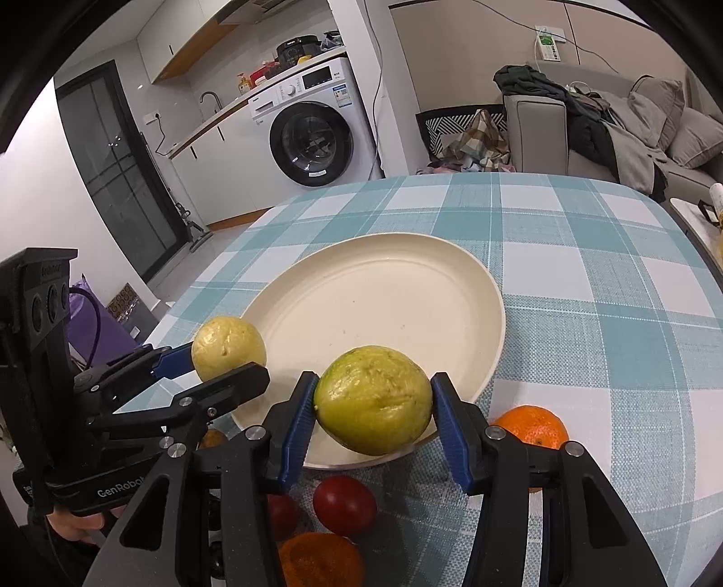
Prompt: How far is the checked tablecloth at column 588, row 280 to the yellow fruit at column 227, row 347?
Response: 261 millimeters

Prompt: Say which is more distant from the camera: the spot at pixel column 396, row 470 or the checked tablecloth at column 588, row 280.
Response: That's the checked tablecloth at column 588, row 280.

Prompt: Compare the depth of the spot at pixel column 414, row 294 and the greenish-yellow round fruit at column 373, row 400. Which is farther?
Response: That would be the spot at pixel column 414, row 294.

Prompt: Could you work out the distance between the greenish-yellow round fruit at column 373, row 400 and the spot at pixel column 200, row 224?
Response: Straight line: 2646 millimeters.

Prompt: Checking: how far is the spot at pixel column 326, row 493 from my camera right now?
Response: About 104 millimeters.

